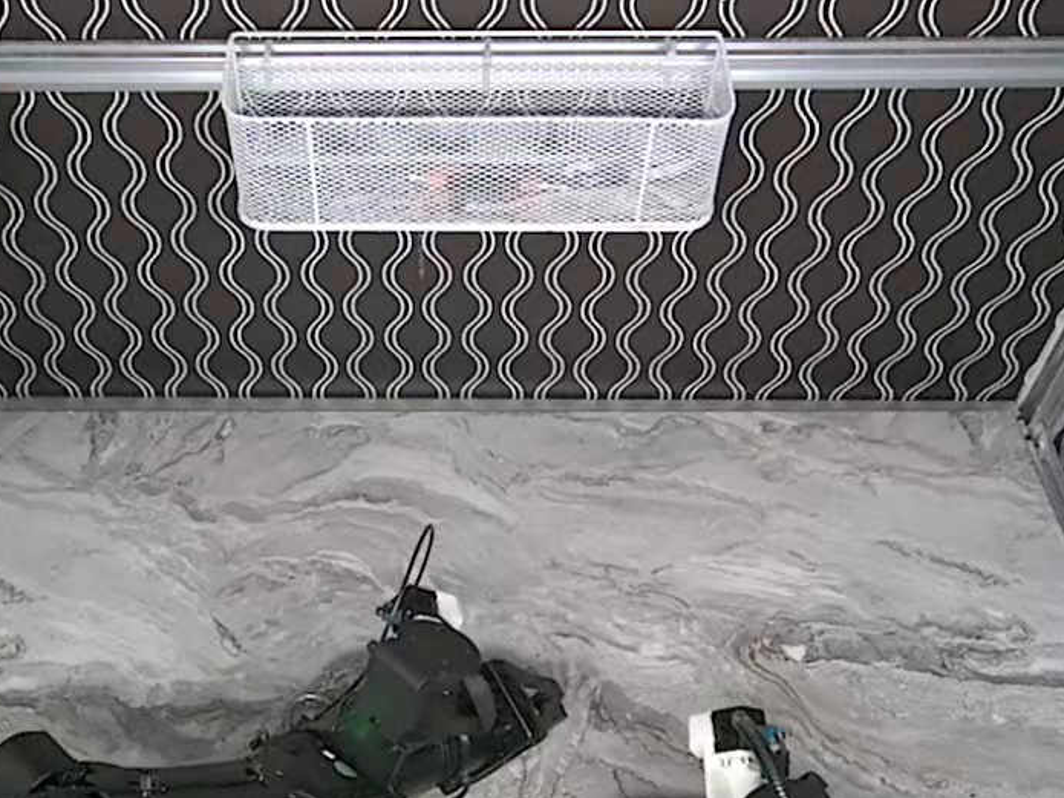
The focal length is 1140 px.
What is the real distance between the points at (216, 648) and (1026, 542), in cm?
78.7
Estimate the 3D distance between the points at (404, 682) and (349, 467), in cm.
51.7
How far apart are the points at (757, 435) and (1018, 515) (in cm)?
26.6
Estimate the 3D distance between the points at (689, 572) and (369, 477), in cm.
33.4
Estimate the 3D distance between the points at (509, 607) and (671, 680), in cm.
16.2
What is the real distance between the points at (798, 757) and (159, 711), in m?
0.550
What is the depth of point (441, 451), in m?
1.190
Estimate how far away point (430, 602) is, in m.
0.860
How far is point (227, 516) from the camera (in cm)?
114.0
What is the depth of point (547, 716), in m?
0.848
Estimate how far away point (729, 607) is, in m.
1.071
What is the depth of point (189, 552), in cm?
111.0
